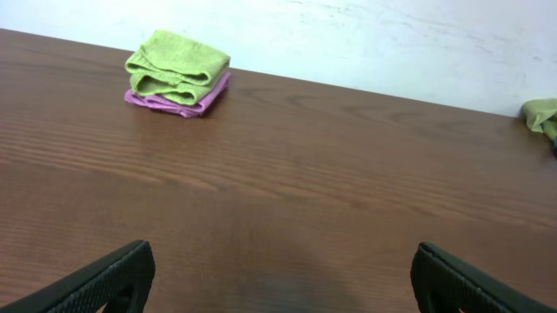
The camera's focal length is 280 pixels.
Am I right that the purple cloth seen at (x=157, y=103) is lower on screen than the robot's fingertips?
Nope.
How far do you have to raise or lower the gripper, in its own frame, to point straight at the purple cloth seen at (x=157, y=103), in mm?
It's 37 mm down in the gripper's frame.
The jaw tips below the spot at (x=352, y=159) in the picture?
Yep.
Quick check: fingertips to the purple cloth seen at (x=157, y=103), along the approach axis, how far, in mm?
I'd say 327 mm.
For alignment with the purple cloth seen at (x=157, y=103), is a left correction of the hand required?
Yep
